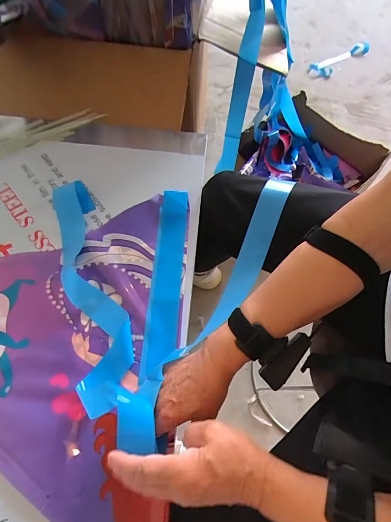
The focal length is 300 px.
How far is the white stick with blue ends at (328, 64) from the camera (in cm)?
130.4
